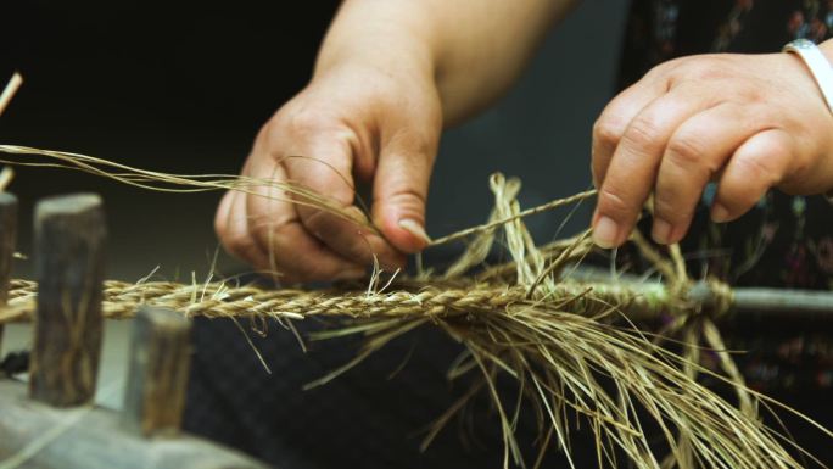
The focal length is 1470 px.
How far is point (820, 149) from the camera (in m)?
0.953
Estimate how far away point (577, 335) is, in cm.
102.5
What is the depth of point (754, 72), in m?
0.963
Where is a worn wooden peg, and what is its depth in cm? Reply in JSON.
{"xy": [68, 299], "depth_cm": 73.4}
